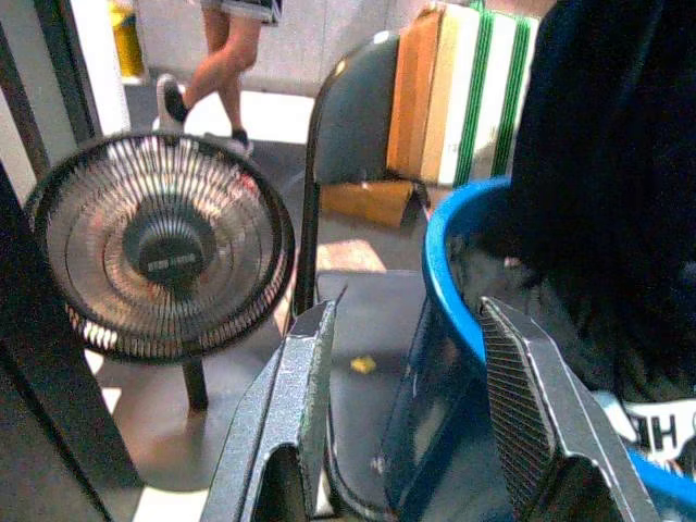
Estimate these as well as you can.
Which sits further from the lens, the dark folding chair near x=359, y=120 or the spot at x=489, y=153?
the dark folding chair near x=359, y=120
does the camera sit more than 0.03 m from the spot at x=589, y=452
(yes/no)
yes
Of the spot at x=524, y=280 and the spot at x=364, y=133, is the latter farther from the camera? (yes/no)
yes
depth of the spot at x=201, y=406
~0.783 m
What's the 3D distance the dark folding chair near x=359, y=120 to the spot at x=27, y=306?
~0.369 m
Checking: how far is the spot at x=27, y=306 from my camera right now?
~0.389 m
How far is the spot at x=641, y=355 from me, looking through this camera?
~0.267 m
